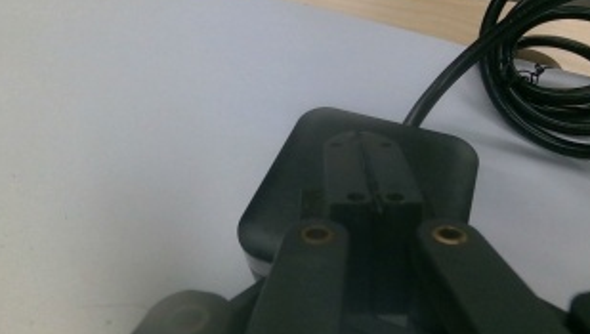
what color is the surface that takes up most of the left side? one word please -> white
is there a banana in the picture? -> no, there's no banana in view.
Are the camera and pixel [193, 252] more than 10 centimetres apart? (yes/no) -> Yes
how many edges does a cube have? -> twelve edges
How far is pixel [260, 312] located from the adapter located at [289, 191], in cm? A rough figure will do. Digits only. -> 7
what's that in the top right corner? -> a coiled black cable
